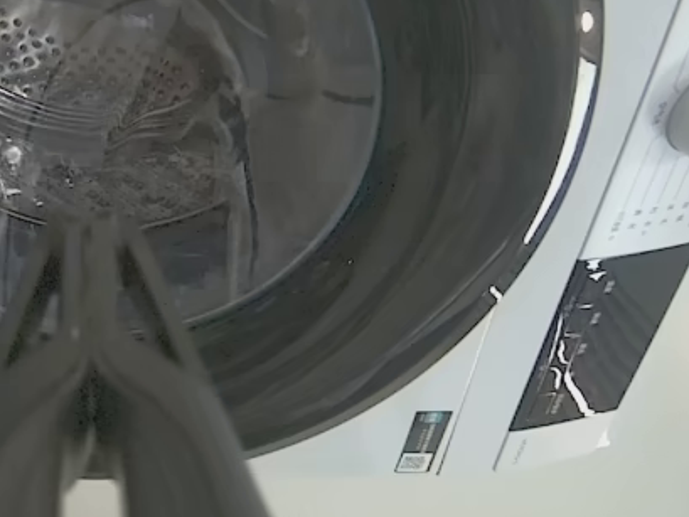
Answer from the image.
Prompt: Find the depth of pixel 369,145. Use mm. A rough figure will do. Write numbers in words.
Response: four hundred twenty-four millimetres

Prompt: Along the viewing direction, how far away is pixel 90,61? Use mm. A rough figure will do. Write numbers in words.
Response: three hundred ninety-two millimetres

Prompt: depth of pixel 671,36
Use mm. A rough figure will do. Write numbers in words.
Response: four hundred sixteen millimetres

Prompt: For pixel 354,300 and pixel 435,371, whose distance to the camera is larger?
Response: pixel 435,371

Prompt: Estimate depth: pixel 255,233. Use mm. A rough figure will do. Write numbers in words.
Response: four hundred sixty-two millimetres

